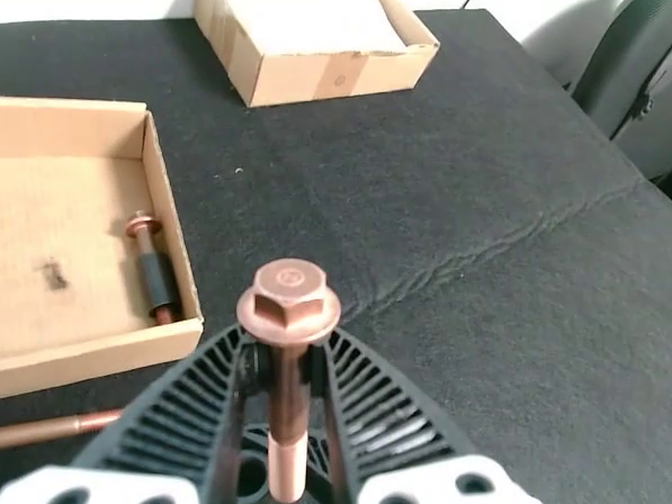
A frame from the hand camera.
**depth of pixel (59, 224)
(Unit: cm) Leave out the unit.**
27.6

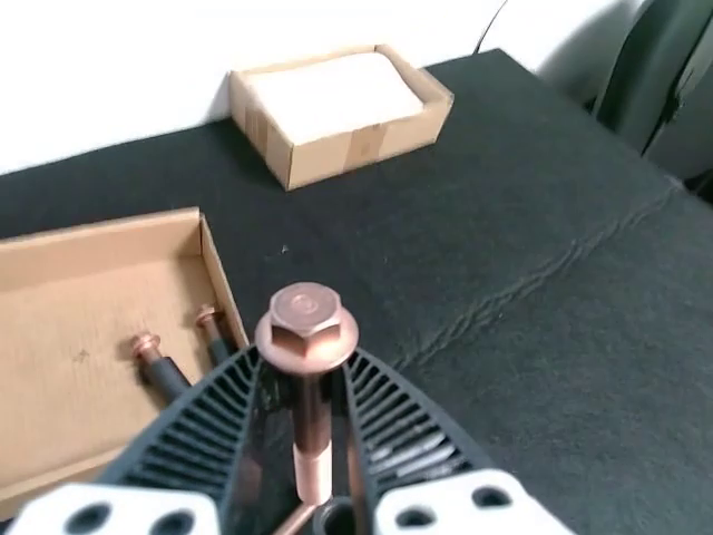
**depth of the copper bolt seen at (306, 336)
(Unit: cm) Leave out the unit.**
10.5

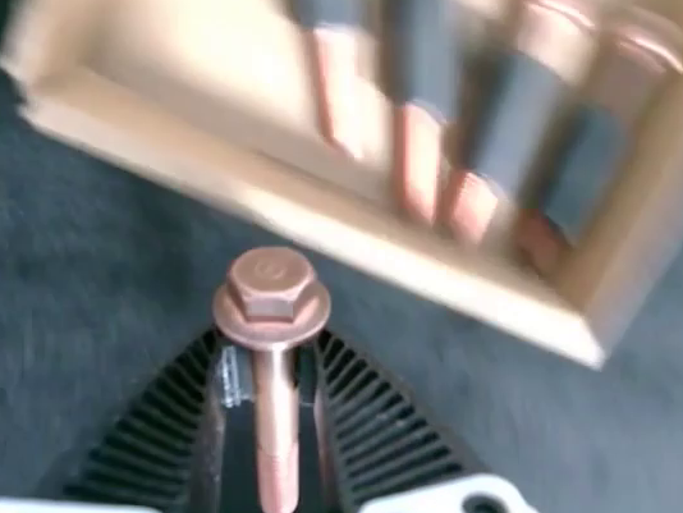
**depth of the copper bolt seen at (267, 388)
(Unit: cm) Leave out the unit.**
11.9

